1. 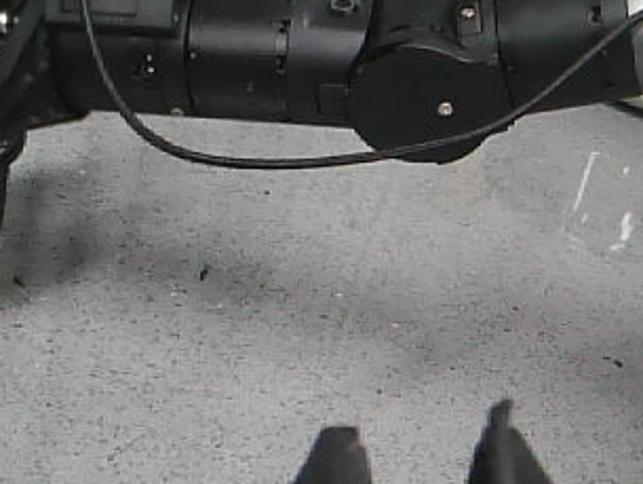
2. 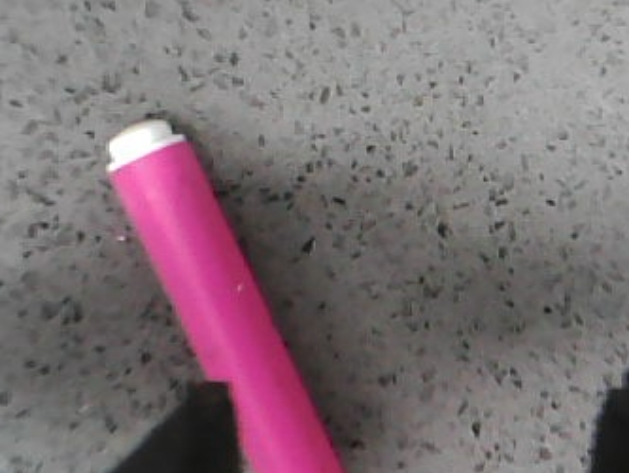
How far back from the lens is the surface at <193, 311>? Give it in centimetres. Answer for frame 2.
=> 18.1 cm
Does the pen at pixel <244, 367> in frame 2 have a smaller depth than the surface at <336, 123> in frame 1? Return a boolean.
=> True
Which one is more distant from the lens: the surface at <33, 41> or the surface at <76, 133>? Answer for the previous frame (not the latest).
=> The surface at <76, 133>
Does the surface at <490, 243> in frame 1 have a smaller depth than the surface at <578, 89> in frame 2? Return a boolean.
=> False
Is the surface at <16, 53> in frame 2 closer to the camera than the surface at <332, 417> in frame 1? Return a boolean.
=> True
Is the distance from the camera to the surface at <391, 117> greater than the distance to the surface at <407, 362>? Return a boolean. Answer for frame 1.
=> False
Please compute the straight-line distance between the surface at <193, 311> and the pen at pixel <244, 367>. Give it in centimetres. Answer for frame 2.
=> 1.4 cm
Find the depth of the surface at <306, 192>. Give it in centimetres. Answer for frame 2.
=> 19.8 cm
